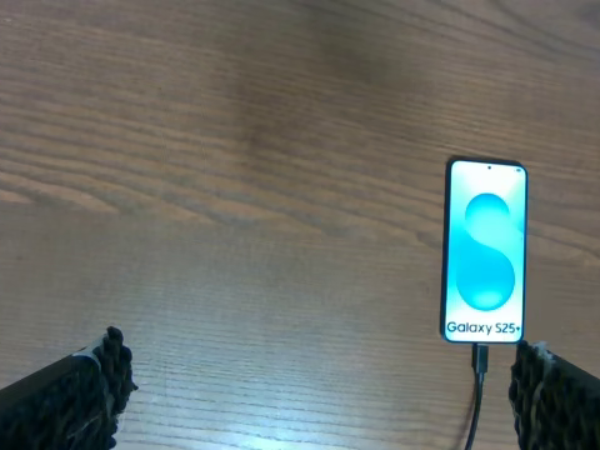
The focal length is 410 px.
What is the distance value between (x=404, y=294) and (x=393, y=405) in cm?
9.2

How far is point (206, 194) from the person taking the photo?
32.5 cm

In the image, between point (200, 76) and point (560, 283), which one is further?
point (560, 283)

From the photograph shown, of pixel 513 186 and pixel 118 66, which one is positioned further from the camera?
pixel 513 186

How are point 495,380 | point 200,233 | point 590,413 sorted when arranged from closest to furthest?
point 590,413
point 200,233
point 495,380

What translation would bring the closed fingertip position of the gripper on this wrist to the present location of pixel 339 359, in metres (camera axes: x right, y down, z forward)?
(0.027, 0.076, 0.234)

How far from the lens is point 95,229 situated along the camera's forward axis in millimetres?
314

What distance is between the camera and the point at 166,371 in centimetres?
31.4

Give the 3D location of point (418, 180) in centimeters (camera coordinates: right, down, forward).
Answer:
(10.3, -3.8, 34.7)

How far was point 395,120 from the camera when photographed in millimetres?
347

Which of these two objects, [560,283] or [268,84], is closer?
[268,84]

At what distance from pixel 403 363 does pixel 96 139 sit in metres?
0.302

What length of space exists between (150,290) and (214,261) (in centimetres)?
5.2

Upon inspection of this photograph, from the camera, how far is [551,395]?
0.081 meters

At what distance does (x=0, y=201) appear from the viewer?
12.10 inches

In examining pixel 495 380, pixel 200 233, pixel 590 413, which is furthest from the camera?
pixel 495 380

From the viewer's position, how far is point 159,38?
1.076 feet

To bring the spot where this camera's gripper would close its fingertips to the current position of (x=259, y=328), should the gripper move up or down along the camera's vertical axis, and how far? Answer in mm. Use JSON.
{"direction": "down", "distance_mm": 48}

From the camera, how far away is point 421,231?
1.130 ft

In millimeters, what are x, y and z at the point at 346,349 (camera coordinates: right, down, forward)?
(39, 102, 331)

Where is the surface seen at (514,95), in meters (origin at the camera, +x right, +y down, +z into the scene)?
(0.199, -0.120, 0.363)

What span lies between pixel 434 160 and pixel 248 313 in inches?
8.03

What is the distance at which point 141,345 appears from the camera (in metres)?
0.313

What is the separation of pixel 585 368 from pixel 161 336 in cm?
37.3

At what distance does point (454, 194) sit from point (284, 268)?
0.159 metres

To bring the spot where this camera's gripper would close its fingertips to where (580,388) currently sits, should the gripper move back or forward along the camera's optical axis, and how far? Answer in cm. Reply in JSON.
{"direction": "back", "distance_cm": 2.2}

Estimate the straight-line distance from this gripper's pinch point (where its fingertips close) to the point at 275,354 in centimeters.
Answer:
24.0
